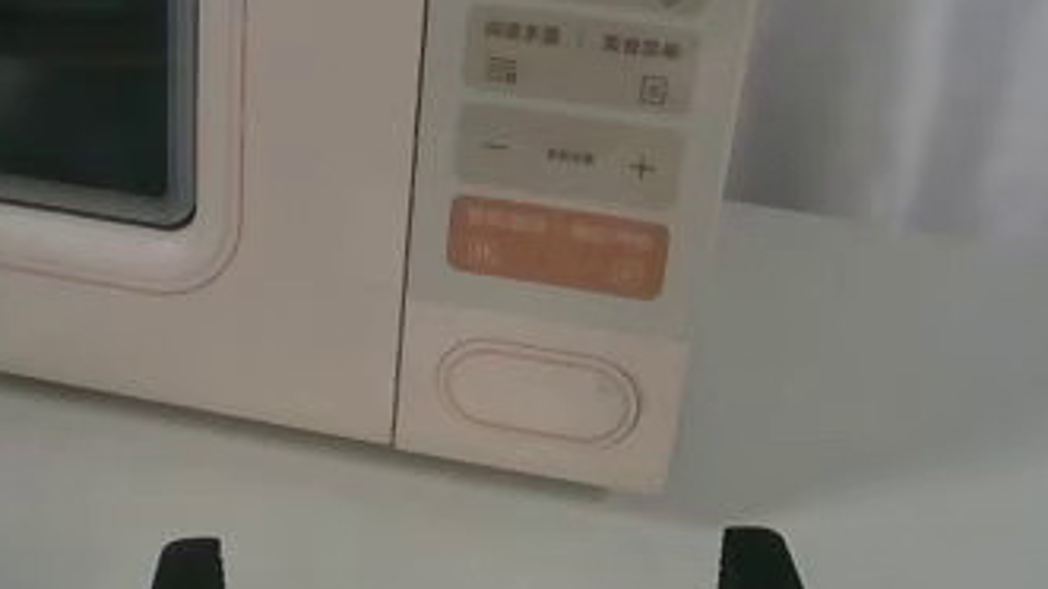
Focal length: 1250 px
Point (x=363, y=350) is 0.04m above the work surface.
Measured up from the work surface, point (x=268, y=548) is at 0.00m.
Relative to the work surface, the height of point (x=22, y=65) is 0.11m.
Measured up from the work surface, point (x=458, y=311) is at 0.06m.
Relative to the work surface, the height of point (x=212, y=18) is 0.14m.
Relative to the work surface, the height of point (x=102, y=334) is 0.03m.
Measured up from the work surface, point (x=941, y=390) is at 0.00m.
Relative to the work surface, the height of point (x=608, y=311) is 0.07m.
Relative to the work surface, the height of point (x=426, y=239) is 0.08m.
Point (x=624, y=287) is 0.08m above the work surface.
